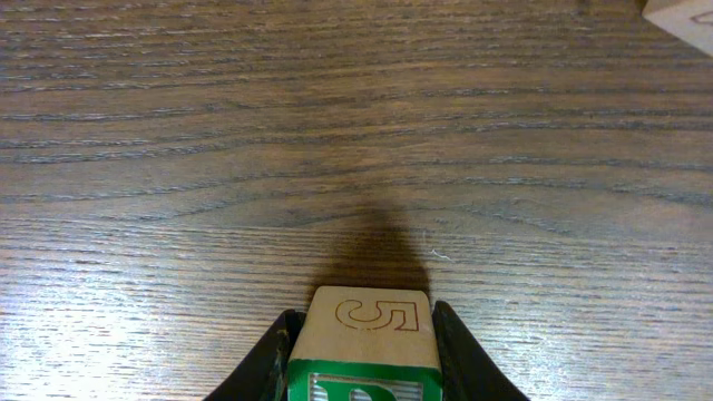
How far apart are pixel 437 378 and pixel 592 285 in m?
0.063

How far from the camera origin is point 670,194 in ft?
0.312

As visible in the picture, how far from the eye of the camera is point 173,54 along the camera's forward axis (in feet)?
0.290

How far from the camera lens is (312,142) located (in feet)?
0.306

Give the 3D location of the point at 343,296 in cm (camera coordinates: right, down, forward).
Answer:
(-0.3, 2.5, 9.3)

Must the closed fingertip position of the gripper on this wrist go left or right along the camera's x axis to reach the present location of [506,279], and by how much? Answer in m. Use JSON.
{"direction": "right", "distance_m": 0.043}

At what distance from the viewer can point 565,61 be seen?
0.088m

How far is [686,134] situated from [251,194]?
0.373ft

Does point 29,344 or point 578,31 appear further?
point 29,344

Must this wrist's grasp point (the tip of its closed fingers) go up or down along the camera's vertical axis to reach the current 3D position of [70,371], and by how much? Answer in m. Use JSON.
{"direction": "down", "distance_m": 0.019}

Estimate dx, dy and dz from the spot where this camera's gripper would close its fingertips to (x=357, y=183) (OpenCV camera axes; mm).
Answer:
(1, -39, 0)

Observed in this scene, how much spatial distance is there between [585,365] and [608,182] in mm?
56

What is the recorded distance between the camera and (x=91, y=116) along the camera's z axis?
9.2 cm

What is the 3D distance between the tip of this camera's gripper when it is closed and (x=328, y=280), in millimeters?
15

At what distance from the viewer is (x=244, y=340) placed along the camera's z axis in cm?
10.8

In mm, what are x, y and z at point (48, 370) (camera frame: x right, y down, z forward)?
(-96, 52, 111)

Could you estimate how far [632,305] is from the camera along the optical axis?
0.337ft

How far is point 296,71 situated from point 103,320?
0.092m

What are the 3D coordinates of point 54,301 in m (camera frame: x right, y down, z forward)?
(-0.089, 0.029, 0.105)

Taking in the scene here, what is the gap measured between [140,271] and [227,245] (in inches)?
1.07

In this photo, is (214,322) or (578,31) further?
(214,322)

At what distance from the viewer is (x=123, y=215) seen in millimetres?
99

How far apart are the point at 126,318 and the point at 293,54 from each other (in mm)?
90

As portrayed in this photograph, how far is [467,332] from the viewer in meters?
0.075
